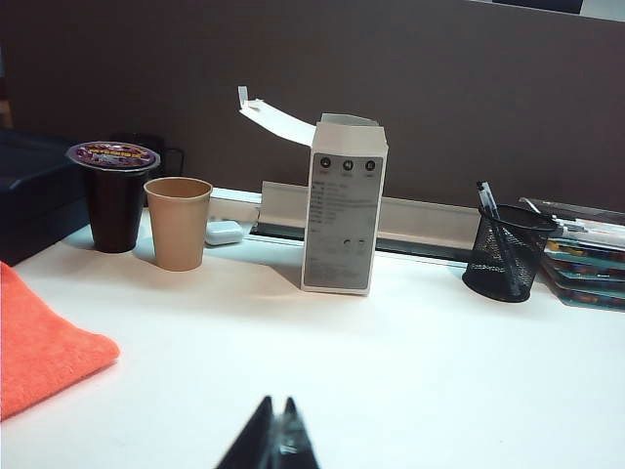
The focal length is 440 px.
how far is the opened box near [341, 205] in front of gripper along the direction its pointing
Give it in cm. ~35.9 cm
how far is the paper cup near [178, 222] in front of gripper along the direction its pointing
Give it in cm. ~36.7 cm
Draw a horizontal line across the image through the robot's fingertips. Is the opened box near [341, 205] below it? no
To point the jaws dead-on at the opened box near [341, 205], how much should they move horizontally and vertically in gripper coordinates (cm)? right: 2.7 cm and down: 11.9 cm
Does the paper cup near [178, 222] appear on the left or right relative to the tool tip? left
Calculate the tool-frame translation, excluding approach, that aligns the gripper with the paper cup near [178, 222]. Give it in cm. left: 15.1 cm and down: 14.3 cm
